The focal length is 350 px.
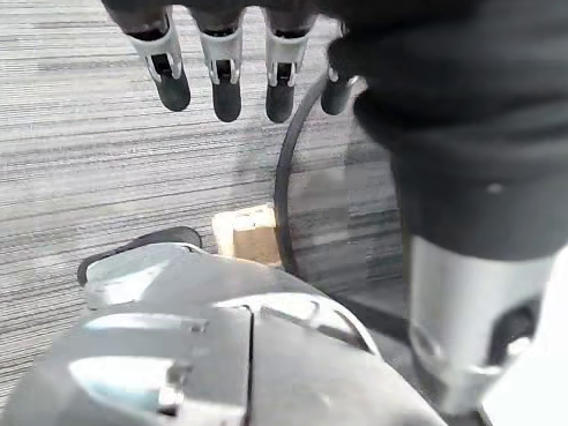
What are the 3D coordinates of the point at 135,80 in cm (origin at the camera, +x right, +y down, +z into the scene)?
(-22.8, -20.5, 51.4)

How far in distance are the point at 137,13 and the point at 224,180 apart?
17.56 inches

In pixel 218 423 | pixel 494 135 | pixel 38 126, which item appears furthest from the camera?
pixel 38 126

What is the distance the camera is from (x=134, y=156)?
1.667ft

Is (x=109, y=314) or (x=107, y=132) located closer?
(x=109, y=314)

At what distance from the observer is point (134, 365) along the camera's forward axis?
0.072 meters

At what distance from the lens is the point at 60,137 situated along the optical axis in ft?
1.591

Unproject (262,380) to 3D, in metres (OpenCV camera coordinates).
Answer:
(-0.005, 0.035, 0.075)

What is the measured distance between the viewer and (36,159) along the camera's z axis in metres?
0.476

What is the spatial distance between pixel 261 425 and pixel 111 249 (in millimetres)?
498

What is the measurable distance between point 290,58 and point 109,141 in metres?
0.437

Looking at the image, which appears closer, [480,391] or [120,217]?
[480,391]

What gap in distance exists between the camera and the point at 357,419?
0.071 m

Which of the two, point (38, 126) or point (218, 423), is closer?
point (218, 423)

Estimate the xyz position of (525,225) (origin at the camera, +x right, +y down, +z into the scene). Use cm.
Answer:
(3.4, 0.2, 5.2)

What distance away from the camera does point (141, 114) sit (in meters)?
0.513

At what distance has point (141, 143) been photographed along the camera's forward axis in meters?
0.511

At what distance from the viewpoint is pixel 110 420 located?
6.4 cm

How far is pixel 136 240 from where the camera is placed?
0.503m

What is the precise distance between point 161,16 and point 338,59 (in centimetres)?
8.4

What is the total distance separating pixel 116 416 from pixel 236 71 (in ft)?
0.517

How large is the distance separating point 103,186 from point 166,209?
0.097m

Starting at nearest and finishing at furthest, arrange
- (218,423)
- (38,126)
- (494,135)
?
(494,135) → (218,423) → (38,126)
